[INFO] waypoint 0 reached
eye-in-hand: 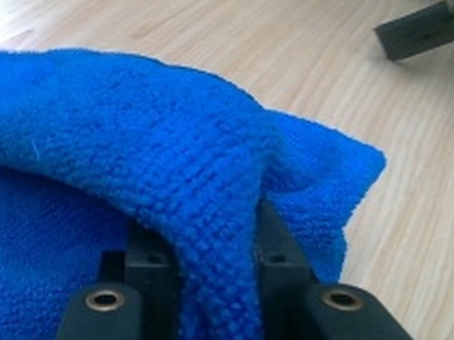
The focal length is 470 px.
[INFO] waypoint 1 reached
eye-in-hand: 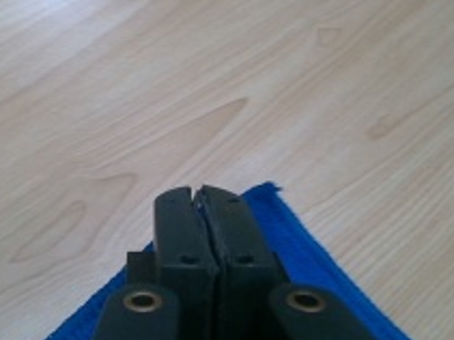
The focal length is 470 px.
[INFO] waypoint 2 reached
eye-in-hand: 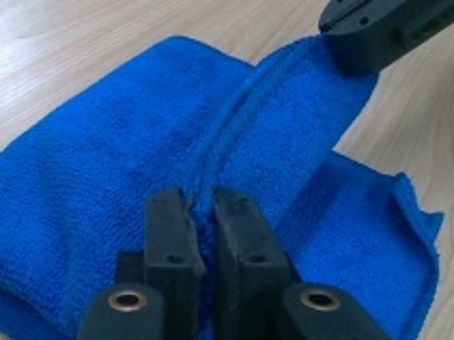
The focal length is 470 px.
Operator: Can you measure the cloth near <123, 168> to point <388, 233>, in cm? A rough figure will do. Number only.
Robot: 11
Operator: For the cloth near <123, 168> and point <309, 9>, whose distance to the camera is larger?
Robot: point <309, 9>
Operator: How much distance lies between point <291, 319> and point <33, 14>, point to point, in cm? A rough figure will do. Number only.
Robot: 27
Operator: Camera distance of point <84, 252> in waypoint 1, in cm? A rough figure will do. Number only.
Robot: 17
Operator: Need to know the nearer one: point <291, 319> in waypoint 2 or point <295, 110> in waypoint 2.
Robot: point <291, 319> in waypoint 2
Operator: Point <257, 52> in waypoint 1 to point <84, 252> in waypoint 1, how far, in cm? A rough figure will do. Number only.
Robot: 14
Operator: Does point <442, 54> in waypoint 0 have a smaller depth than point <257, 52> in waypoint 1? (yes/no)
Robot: no
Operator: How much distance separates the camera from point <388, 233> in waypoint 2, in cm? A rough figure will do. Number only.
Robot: 20
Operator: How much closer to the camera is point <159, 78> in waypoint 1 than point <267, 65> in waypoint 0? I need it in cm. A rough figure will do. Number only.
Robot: 7
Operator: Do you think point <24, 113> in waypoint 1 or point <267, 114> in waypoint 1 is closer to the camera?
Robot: point <24, 113> in waypoint 1
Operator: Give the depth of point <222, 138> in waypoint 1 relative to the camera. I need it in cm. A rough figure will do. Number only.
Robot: 22
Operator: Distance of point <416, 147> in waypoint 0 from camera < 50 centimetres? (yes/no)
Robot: yes
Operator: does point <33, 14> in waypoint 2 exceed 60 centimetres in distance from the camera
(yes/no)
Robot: no
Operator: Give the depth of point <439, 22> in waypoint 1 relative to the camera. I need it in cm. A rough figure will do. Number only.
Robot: 31
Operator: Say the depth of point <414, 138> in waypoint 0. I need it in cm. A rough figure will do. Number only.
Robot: 27
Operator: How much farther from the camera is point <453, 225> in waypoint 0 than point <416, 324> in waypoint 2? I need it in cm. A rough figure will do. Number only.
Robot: 7
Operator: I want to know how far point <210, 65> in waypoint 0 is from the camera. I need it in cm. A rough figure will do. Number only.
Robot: 29
